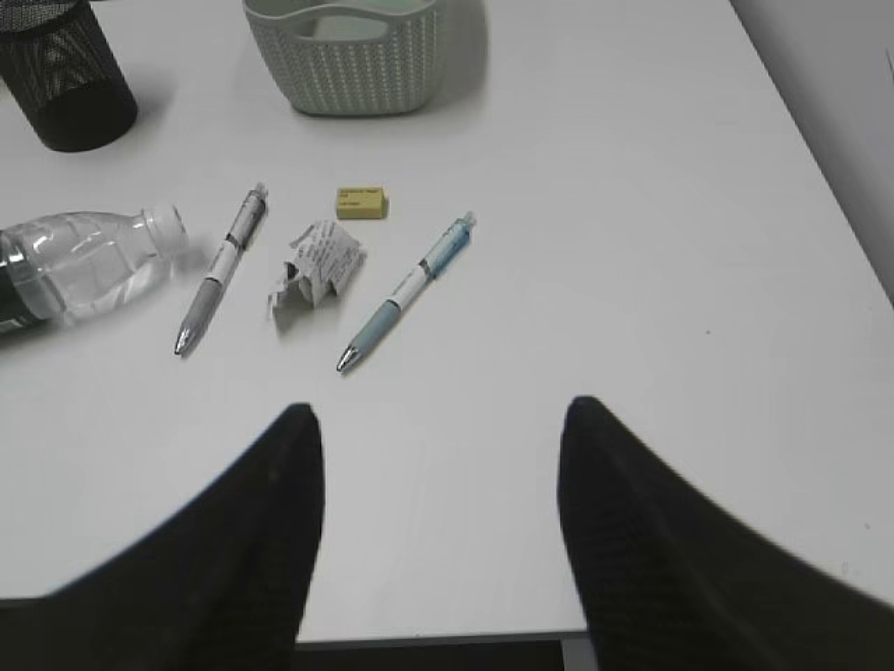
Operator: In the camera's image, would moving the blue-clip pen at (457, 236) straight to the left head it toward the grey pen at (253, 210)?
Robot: yes
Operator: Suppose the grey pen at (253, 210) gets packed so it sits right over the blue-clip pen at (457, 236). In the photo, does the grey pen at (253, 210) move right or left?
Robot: right
